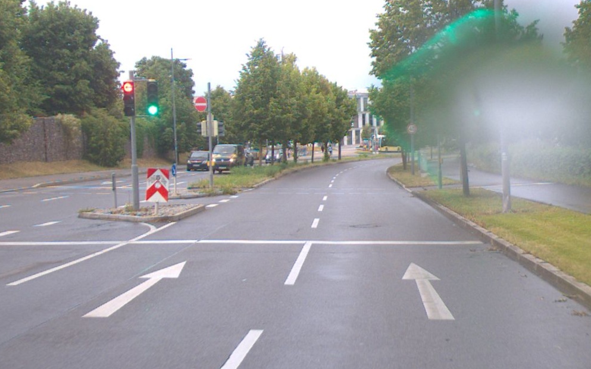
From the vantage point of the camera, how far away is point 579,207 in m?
20.3

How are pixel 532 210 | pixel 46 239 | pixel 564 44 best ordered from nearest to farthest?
pixel 46 239
pixel 532 210
pixel 564 44

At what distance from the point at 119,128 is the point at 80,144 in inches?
121

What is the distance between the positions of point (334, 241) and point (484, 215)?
5.87 metres

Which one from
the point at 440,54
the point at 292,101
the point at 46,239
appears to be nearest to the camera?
the point at 46,239

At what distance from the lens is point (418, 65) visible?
3052cm

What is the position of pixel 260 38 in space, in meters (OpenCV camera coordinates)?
(-2.17, -8.77, 60.97)

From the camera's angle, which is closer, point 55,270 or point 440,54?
point 55,270

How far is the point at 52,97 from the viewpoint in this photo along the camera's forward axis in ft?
250

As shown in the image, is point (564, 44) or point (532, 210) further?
point (564, 44)

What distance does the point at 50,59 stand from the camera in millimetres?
77050

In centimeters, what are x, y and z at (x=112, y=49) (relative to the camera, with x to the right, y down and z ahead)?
(-1485, -1057, 8073)

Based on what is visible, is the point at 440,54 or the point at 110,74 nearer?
the point at 440,54

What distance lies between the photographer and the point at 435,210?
24.5m

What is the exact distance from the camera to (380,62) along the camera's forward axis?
1195 inches

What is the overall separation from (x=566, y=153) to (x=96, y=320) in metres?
32.6

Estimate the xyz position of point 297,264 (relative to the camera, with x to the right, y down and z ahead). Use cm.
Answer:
(3, 101, 1292)

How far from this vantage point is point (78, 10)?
78.8m

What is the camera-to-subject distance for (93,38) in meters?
79.6

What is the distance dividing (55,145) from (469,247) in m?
55.1

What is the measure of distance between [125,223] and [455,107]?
40.8 feet

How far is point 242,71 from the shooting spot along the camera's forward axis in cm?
6160

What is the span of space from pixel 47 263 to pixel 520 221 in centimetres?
885
